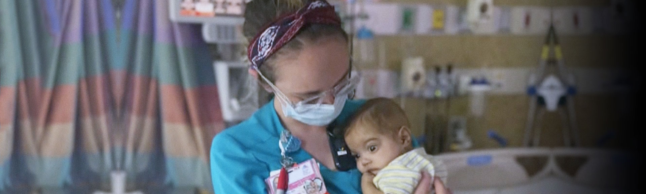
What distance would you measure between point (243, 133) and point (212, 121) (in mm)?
1183

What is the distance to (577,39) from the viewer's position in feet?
11.0

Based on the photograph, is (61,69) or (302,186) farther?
(61,69)

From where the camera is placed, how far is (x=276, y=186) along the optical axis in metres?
1.32

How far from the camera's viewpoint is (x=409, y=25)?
305 cm

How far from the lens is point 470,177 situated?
3.11 meters

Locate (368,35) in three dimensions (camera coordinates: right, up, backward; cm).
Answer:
(24, 32, -293)

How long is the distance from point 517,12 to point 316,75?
7.51 feet

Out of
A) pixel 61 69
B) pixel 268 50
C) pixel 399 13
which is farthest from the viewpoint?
pixel 399 13

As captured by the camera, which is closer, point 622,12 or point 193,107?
point 193,107

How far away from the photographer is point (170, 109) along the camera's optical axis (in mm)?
2428

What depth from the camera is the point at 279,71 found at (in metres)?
1.35

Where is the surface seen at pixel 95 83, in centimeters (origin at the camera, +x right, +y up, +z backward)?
(-95, 5, -232)

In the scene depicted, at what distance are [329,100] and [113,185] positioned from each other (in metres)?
1.41

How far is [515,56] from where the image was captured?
130 inches

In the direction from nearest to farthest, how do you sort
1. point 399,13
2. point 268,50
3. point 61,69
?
point 268,50
point 61,69
point 399,13

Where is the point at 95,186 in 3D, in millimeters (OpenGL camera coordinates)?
(-969, -379, -2381)

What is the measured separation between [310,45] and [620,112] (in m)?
2.84

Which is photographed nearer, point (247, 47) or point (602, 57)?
point (247, 47)

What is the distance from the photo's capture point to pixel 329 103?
141 cm

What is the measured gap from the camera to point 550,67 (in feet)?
10.9

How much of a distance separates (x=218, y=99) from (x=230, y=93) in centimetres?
6

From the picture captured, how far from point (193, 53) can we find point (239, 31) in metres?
0.22
